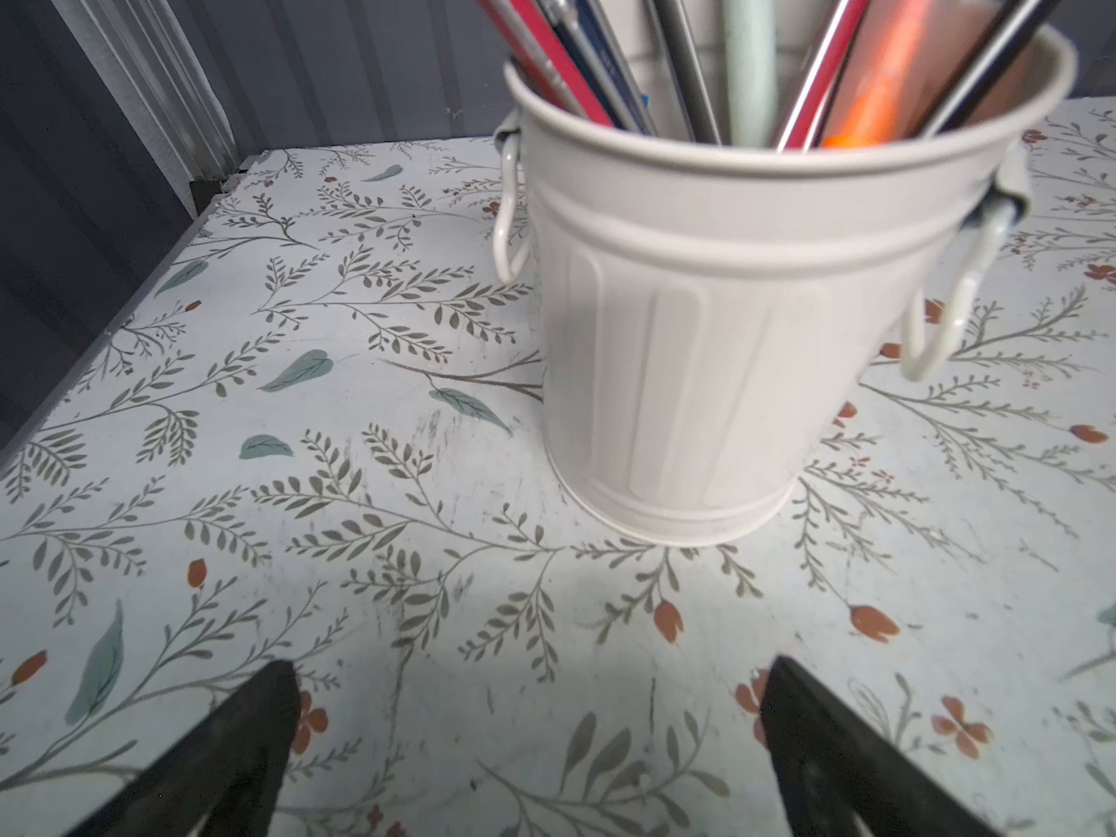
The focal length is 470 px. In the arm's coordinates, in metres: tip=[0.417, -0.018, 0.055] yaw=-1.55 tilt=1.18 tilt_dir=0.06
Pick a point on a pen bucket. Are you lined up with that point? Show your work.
Pen bucket: at (731, 271)
Going straight down, the gripper lands at: (542, 722)
Error right in the picture ≈ 0.039 m
Error up in the picture ≈ 0.043 m
Picture right, in the arm's axes = (cos(yaw), sin(yaw)) = (cos(-1.55), sin(-1.55)) = (0.021, -1.000)
Picture up, in the arm's axes = (-sin(yaw), cos(yaw)) = (1.000, 0.021)
Move = error right × picture right + error up × picture up = 0.039 × (0.021, -1.000) + 0.043 × (1.000, 0.021) = (0.044, -0.038) m
Goal = tip + move = (0.417, -0.018) + (0.044, -0.038) = (0.461, -0.056) m
Length of the move = √(0.044² + (-0.038)²) = 0.058 m
Lined up (within 0.02 m)? 0.058 ≥ 0.02, so no
